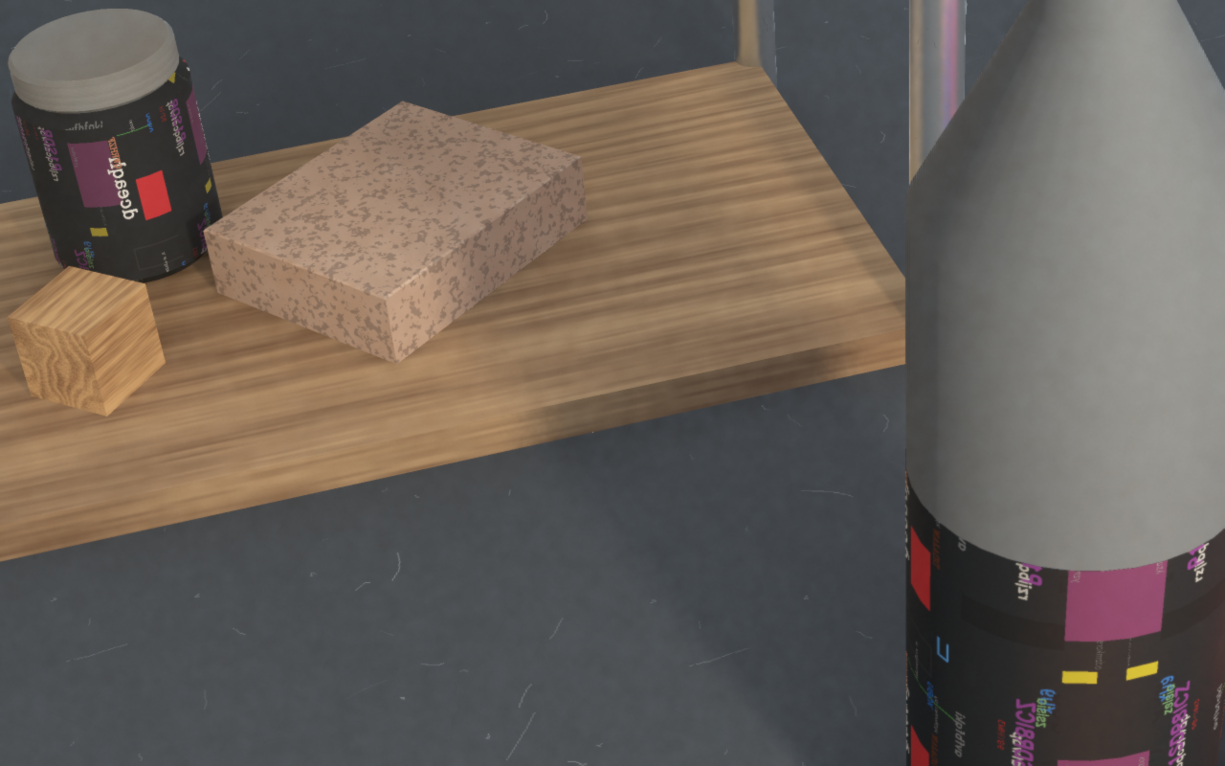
**At what distance from the camera does the point at (x=895, y=519) appear? In cm, please. No need to be exact.**
77 centimeters

**Which is nearer to the camera, would you say: the point at (x=1004, y=503) or the block at (x=87, y=340)?**
the point at (x=1004, y=503)

**Tell me the distance from the camera to the box at (x=397, y=229). In cm, please. No need to be exact.**
87 centimeters

